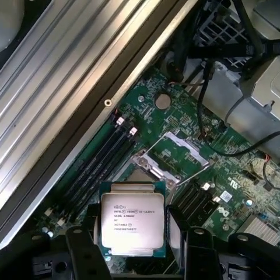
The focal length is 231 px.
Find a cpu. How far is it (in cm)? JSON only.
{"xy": [132, 218], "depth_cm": 14.1}
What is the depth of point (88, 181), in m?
0.30
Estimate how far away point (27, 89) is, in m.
0.33
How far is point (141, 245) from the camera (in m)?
0.14
